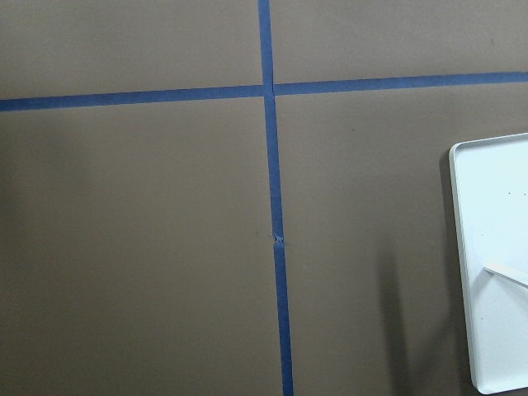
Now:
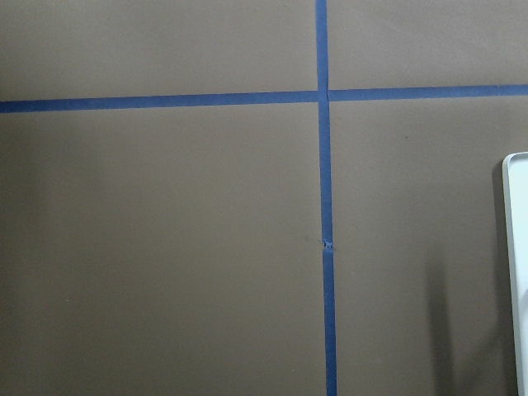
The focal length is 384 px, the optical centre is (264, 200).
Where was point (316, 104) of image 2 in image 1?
[262, 98]
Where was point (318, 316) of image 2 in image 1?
[272, 310]
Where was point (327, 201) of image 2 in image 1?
[277, 196]
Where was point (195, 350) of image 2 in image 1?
[148, 349]
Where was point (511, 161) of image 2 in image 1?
[457, 150]
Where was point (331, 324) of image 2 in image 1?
[284, 318]
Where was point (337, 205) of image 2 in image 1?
[287, 199]
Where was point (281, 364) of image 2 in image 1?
[236, 359]
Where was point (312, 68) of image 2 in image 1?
[256, 62]
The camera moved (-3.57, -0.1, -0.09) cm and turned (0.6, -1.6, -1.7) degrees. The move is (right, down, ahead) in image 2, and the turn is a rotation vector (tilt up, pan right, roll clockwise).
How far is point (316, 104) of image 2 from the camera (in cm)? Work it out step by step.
In image 1: (262, 98)
Lens distortion: small
With the camera's turn undone = (262, 98) rotated by (-0.6, 1.6, 1.7) degrees = (276, 102)
Parallax in x = 276 - 316 = -40 px
Pixels from centre = 276 - 264 = 12 px
Depth = (focal length × move right - pixels from centre × move ahead) / parallax = (384 × (-3.57) - 12 × (-0.09)) / (-40) = (-1370.88 - (-1.08)) / (-40) = -1369.8 / (-40) = 34.2 cm
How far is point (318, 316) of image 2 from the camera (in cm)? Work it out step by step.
In image 1: (272, 310)
Lens distortion: small
With the camera's turn undone = (272, 310) rotated by (-0.6, 1.6, 1.7) degrees = (279, 315)
Parallax in x = 279 - 318 = -39 px
Pixels from centre = 279 - 264 = 15 px
Depth = (focal length × move right - pixels from centre × move ahead) / parallax = (384 × (-3.57) - 15 × (-0.09)) / (-39) = (-1370.88 - (-1.35)) / (-39) = -1369.53 / (-39) = 35.1 cm
